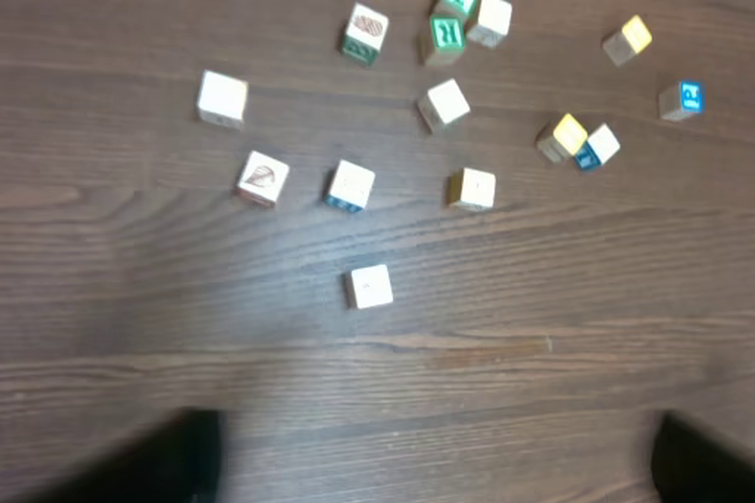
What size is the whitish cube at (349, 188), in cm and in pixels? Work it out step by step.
Physical span ~ 3.7 cm
Edges: (343, 209), (358, 166)
Span in pixels = sqrt((358 - 343)**2 + (209 - 166)**2) = 46 px
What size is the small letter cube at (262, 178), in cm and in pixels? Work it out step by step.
Physical span ~ 3.6 cm
Edges: (253, 201), (271, 157)
Span in pixels = sqrt((271 - 253)**2 + (201 - 157)**2) = 48 px
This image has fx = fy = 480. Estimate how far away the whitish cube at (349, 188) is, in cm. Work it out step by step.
Depth = focal length * physical span / span in pixels = 480 * 3.7 / 46 = 38.6 cm
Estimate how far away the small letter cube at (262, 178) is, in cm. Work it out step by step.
Depth = focal length * physical span / span in pixels = 480 * 3.6 / 48 = 36.0 cm
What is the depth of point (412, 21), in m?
0.445
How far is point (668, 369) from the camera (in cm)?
51.7
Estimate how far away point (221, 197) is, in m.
0.377
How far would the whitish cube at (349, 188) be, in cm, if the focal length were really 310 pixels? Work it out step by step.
Depth = focal length * physical span / span in pixels = 310 * 3.7 / 46 = 24.9 cm
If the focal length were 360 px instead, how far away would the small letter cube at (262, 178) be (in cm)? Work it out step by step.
Depth = focal length * physical span / span in pixels = 360 * 3.6 / 48 = 27.0 cm
